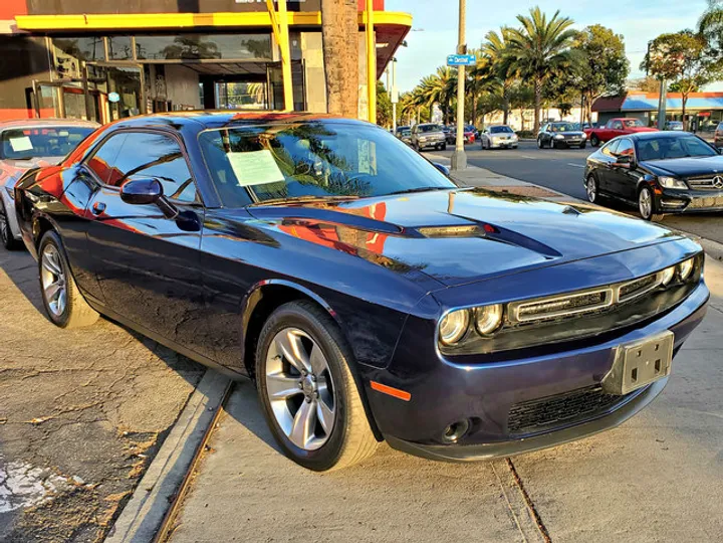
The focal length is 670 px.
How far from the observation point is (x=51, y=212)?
192 inches

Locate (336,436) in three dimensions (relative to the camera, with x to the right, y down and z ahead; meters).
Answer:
(-0.10, 0.67, 2.70)

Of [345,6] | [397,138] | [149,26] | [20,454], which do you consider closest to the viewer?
[20,454]

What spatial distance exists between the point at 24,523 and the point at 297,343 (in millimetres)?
1282

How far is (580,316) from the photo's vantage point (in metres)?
2.53

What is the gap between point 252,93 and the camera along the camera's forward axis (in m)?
20.7

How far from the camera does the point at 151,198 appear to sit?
138 inches

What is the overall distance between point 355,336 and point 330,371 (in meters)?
0.23

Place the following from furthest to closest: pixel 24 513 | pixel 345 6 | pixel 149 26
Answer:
pixel 149 26 → pixel 345 6 → pixel 24 513

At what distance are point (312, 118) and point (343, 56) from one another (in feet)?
19.8

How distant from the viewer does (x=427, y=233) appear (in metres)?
2.87

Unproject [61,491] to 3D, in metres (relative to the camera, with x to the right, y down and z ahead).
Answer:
(-1.29, 0.94, 2.88)

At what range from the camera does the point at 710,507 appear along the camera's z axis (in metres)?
2.59

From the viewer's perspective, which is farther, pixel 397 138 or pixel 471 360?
pixel 397 138

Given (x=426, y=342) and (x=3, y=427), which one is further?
(x=3, y=427)

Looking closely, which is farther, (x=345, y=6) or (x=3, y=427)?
(x=345, y=6)

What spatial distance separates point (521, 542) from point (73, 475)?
6.45 feet

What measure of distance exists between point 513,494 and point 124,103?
1799 centimetres

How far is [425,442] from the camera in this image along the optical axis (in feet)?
8.08

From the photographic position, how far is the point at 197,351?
3.57m

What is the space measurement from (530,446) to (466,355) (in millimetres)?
468

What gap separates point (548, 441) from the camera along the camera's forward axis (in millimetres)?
2512

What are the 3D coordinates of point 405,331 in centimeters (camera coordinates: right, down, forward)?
(15, 21, 234)
